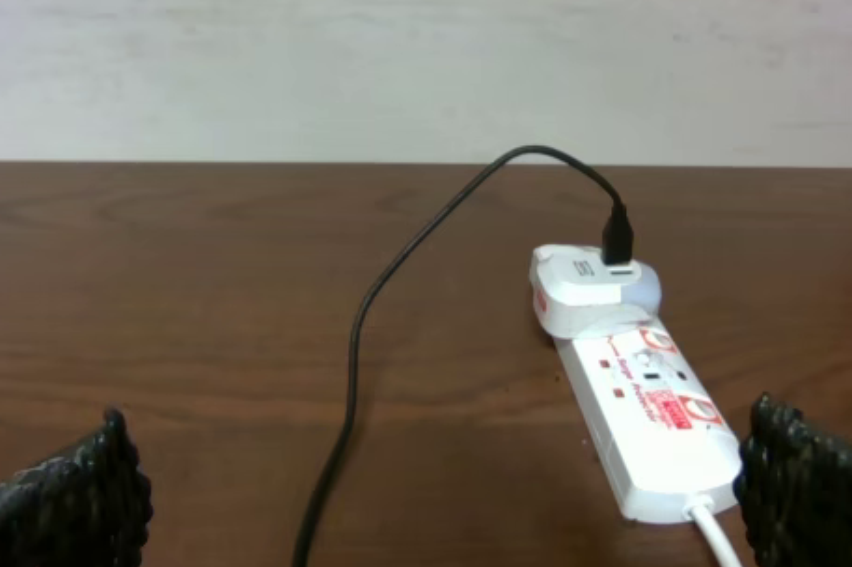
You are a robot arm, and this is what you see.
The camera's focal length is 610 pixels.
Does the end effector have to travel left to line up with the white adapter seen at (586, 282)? No.
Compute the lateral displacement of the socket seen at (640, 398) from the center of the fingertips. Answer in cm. 10.8 to the right
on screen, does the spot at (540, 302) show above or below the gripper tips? Above.
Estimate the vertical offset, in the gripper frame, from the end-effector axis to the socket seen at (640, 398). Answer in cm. 12.4 down
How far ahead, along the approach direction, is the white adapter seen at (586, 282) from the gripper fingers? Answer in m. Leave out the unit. 0.236
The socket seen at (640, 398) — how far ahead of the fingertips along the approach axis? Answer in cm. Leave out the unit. 18.1
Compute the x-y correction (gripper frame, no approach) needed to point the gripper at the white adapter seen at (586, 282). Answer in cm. 8.8 to the right and 8.5 down
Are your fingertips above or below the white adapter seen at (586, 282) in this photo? Below.
